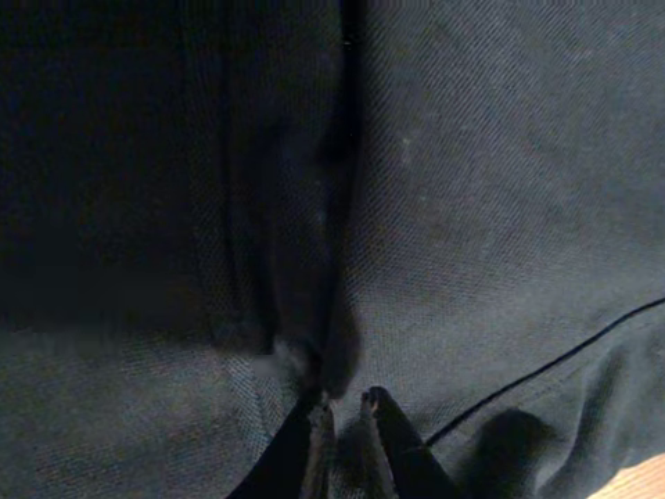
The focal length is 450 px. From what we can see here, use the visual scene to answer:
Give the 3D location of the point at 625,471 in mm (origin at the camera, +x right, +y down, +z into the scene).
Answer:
(117, 89, 173)

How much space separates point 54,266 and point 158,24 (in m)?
0.054

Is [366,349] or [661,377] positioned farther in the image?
[661,377]

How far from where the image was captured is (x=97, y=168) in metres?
0.094

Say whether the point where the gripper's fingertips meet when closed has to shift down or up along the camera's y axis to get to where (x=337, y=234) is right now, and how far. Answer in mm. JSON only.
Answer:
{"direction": "up", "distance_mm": 37}

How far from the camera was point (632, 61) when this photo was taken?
4.53 inches

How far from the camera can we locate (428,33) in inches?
3.74

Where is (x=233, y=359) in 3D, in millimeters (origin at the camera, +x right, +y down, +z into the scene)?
(-24, 27, 110)

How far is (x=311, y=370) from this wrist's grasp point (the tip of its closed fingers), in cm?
1.9

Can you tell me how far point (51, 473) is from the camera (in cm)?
10.9

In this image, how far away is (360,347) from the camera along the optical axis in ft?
0.358

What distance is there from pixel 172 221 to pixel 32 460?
67mm

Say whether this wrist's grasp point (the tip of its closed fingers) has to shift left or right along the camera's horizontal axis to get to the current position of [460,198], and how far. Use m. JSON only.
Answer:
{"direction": "right", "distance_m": 0.028}

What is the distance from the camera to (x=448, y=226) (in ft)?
0.349

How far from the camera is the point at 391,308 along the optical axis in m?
0.107

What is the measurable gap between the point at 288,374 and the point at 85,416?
4.8cm

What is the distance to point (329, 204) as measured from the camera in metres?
0.103

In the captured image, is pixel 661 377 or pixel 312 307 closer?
pixel 312 307

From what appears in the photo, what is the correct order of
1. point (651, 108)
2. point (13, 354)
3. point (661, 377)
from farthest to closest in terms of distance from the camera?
1. point (661, 377)
2. point (651, 108)
3. point (13, 354)

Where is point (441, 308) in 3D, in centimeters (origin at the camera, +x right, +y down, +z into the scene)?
(2.7, 1.5, 11.0)

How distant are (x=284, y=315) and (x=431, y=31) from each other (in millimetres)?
71

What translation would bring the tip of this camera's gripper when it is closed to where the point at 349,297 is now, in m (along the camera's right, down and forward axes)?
(0.002, -0.023, 0.010)

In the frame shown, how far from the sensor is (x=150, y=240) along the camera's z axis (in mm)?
100

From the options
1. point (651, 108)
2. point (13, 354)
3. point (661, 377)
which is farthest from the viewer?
point (661, 377)

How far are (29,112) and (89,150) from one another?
12mm
